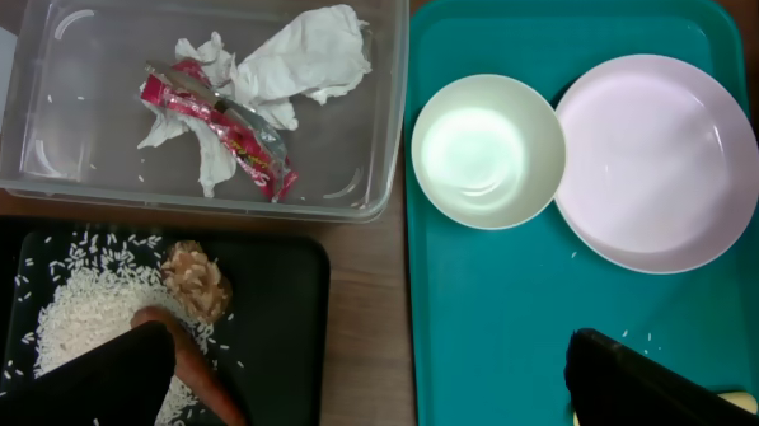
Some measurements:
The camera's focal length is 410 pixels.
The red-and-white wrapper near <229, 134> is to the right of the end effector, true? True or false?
false
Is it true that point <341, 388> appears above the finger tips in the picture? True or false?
False.
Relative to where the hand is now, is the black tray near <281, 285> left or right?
That's left.
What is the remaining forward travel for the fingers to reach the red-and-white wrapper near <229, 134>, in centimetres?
24.6 centimetres ahead.
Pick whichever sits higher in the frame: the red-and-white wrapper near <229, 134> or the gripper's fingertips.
The red-and-white wrapper near <229, 134> is higher in the frame.
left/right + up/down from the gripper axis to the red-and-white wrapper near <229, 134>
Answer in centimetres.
The gripper should go 11.3 centimetres left and 2.6 centimetres down.
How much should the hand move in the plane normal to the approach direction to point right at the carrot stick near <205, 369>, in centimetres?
To line the gripper up with the carrot stick near <205, 369> in its own frame, it should move 13.0 centimetres left and 18.9 centimetres down.
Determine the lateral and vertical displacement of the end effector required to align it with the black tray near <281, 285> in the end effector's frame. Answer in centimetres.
The sideways and vertical offset from the gripper's axis to the black tray near <281, 285> is 7.5 centimetres left and 14.4 centimetres down.
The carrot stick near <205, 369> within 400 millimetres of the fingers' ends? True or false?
true
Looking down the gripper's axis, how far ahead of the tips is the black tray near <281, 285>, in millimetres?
The black tray near <281, 285> is 206 millimetres ahead.
